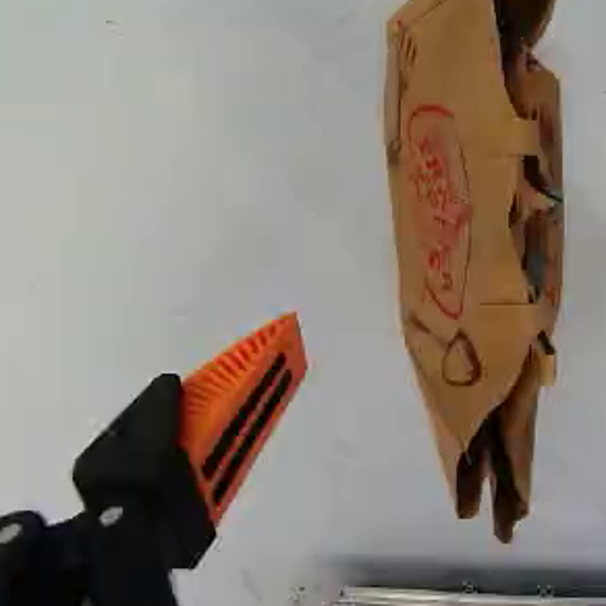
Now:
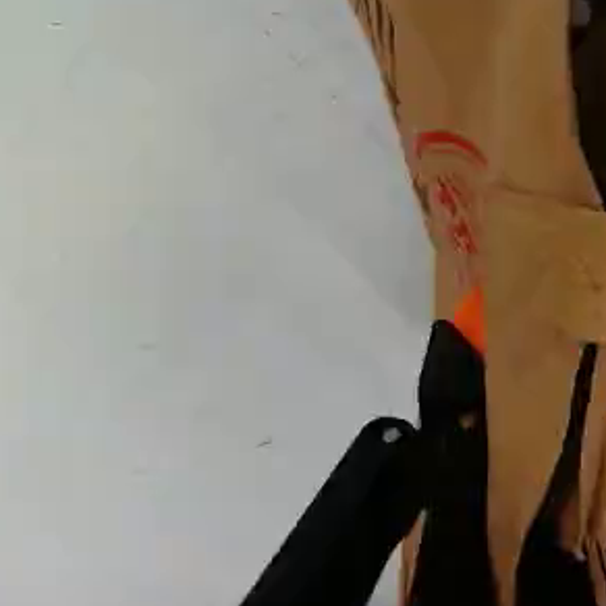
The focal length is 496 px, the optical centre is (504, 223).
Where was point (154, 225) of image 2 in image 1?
[191, 202]
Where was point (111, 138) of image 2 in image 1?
[153, 124]
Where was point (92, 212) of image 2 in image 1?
[135, 191]
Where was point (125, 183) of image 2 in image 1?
[165, 165]
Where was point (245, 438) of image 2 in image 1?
hidden
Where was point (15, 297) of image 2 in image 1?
[62, 269]
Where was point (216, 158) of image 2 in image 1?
[248, 142]
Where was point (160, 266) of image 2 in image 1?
[195, 240]
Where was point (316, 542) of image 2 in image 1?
on the gripper
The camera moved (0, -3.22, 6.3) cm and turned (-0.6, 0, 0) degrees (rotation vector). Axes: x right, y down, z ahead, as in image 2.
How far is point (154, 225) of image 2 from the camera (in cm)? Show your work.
Same point in image 1: (191, 202)
Lens distortion: small
With the camera's turn undone = (191, 202) rotated by (0.6, 0, 0) degrees = (191, 197)
Disparity in x = 191 − 154 = 37 px
Pixels from centre = 191 − 504 = -313 px
Depth = (focal length × move right − pixels from centre × move ahead) ÷ disparity = (496 × 0 − (-313) × 6.3) ÷ 37 = (0 − (-1971.9)) ÷ 37 = 1971.9 ÷ 37 = 53.3 cm
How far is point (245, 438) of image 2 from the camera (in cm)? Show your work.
Same point in image 1: hidden, so can't triangulate
Estimated depth ≈ 57.6 cm
